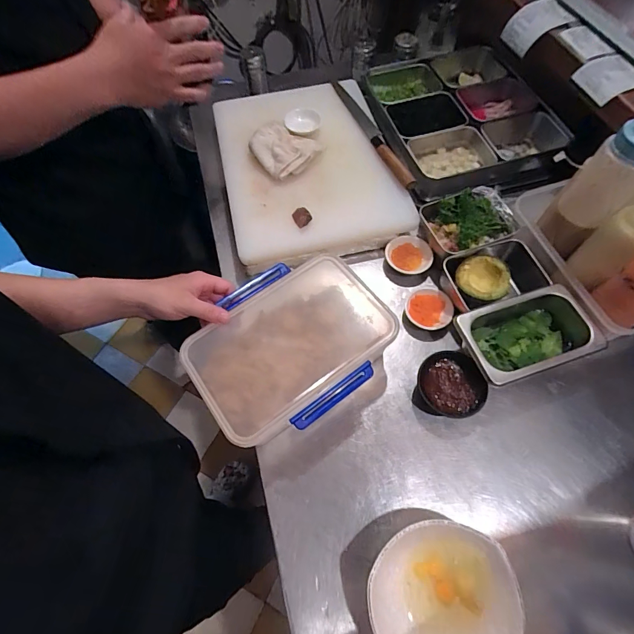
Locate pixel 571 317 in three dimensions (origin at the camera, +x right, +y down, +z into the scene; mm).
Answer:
(357, 1, 508)

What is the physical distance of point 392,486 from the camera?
457mm

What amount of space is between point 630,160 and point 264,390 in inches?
20.45

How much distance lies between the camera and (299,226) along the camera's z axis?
23.50 inches

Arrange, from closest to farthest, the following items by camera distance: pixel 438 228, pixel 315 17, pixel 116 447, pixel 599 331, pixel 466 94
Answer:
pixel 116 447 < pixel 599 331 < pixel 438 228 < pixel 466 94 < pixel 315 17

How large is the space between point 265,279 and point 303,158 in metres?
0.261

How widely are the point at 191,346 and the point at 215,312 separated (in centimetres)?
5.2

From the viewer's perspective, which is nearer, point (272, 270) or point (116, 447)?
point (116, 447)

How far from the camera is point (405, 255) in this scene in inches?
23.73

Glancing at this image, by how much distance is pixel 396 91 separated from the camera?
0.797 metres

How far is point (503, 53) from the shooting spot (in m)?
0.696

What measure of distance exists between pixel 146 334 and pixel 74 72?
114.3 cm

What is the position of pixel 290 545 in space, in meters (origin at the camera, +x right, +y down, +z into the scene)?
(-0.031, 0.272, 0.431)

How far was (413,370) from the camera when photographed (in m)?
0.521

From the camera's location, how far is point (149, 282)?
0.456 metres

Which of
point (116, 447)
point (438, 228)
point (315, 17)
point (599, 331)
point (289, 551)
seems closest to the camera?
point (116, 447)

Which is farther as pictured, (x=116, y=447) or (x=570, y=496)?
(x=570, y=496)

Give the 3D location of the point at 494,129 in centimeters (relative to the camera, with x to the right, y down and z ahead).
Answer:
(34.8, -36.8, 71.0)

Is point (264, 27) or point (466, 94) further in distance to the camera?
point (264, 27)

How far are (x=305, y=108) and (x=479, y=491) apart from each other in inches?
27.35

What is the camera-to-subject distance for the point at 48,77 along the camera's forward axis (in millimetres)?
432

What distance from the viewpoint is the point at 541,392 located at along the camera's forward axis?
1.684 ft

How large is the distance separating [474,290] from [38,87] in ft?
2.082
